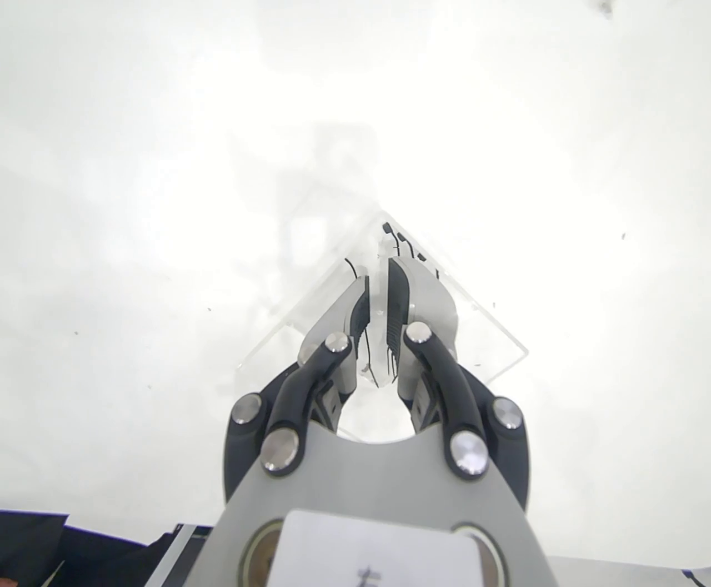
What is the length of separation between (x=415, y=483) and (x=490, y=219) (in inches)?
4.55

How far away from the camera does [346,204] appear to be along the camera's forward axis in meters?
0.120

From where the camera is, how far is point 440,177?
11.8cm

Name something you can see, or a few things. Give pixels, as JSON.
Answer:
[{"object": "clear plastic plate", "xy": [489, 344]}, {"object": "black zip tie strand", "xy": [369, 356]}]

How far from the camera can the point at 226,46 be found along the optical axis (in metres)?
0.096

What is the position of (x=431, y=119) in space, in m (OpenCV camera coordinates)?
(0.024, -0.068, 0.109)

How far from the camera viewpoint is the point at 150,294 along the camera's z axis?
0.436 feet

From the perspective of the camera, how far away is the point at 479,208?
125mm

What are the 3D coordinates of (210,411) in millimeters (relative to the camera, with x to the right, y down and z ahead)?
(-112, 92, 167)

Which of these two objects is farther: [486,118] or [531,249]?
[531,249]

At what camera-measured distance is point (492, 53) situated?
3.98 inches

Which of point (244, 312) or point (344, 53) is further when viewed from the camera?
point (244, 312)

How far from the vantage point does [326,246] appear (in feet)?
0.420

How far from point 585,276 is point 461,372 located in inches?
4.72

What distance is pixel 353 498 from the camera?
51mm

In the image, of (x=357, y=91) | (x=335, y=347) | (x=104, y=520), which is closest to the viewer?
(x=335, y=347)

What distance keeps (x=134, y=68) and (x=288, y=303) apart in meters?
0.115
